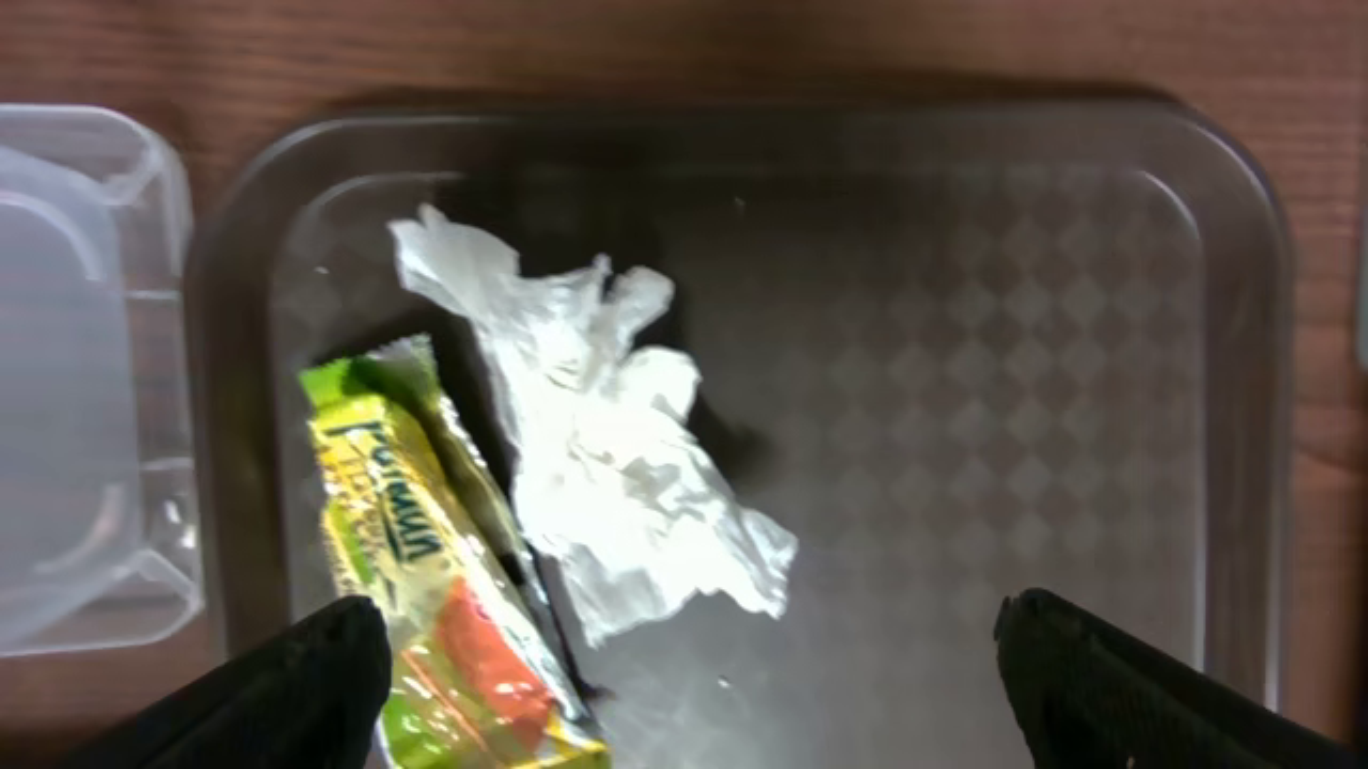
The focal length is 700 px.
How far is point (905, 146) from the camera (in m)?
0.201
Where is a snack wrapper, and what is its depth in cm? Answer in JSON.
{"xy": [482, 705], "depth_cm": 19.0}
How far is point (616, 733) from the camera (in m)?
0.205
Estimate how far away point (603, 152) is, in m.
0.194
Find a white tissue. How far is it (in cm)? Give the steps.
Pixel: (629, 511)
Endpoints: (518, 452), (695, 365)
Size in the image = sqrt((695 - 518)^2 + (452 - 365)^2) = 197 px
Real size ≈ 5.0 cm
Depth = focal length * real size / size in the image = 700 * 5.0 / 197 = 17.8 cm
